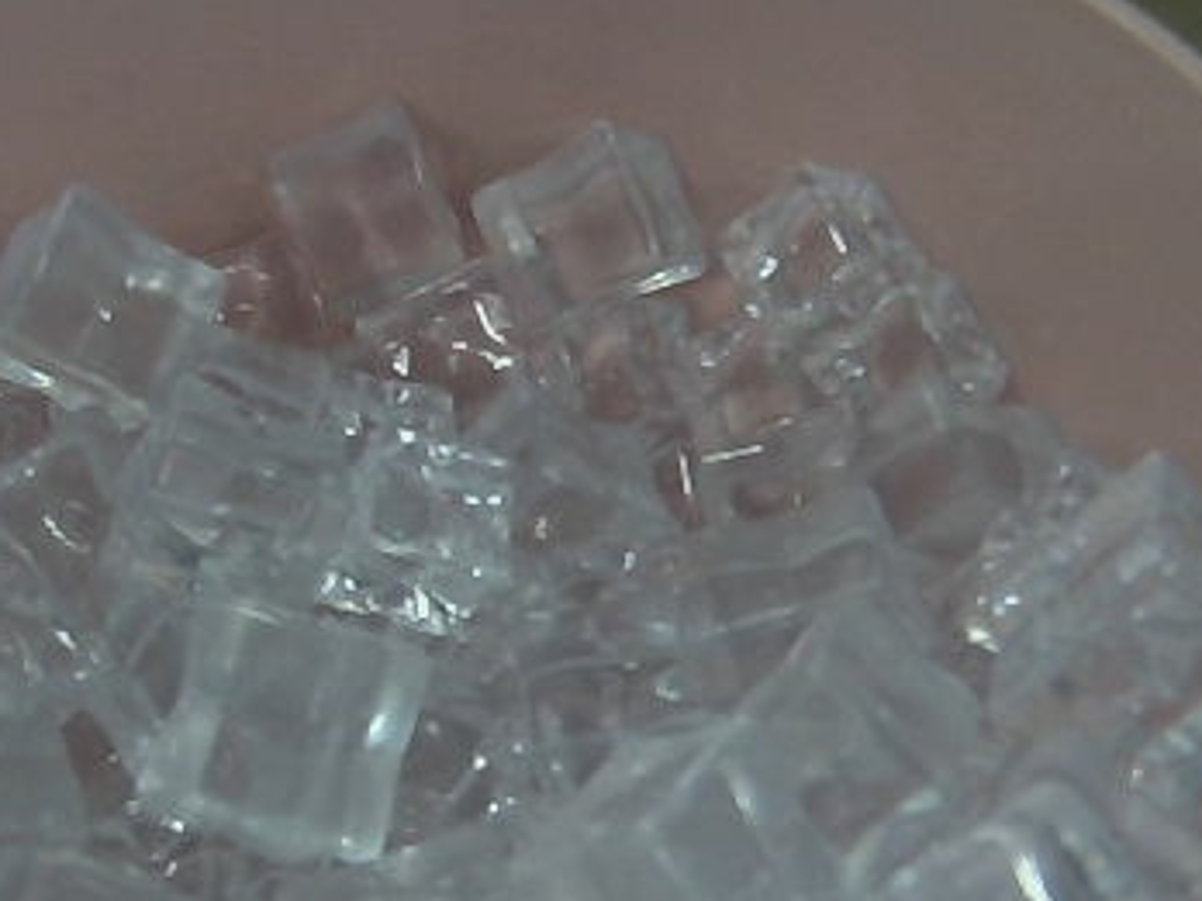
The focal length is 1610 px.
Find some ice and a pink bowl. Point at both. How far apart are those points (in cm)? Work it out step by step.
Ice: pixel (91, 302), depth ~ 20.7 cm
Pink bowl: pixel (129, 5), depth ~ 21.9 cm
Difference across the image ~ 4.3 cm
Depth difference = 21.9 - 20.7 = 1.2 cm
Distance = sqrt(difference across the image**2 + depth difference**2) = sqrt(4.3**2 + 1.2**2) = 4.5 cm
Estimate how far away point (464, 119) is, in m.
0.23
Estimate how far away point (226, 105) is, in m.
0.23
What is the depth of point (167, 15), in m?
0.22
